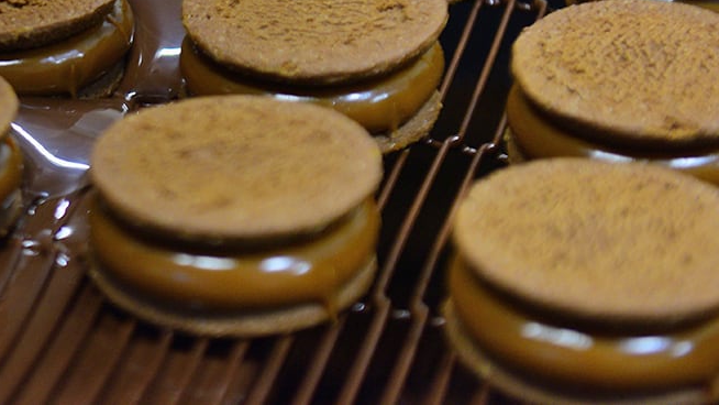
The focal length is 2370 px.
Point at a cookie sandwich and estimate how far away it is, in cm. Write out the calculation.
Pixel: (234, 215)
Endpoints: (91, 218), (377, 212)
Size in pixels = sqrt((377 - 91)**2 + (218 - 212)**2) = 286 px
Real size ~ 5.9 cm
Depth = focal length * real size / size in pixels = 2370 * 5.9 / 286 = 48.9 cm
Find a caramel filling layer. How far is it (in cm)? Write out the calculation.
Pixel: (235, 267)
Endpoints: (92, 260), (369, 260)
Size in pixels = 369 - 92 = 277 px
Real size ~ 5.7 cm
Depth = focal length * real size / size in pixels = 2370 * 5.7 / 277 = 48.8 cm
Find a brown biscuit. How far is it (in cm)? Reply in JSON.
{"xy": [609, 241], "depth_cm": 47.1}
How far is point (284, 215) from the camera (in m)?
0.478
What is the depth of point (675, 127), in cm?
50.9
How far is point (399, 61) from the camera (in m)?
0.534
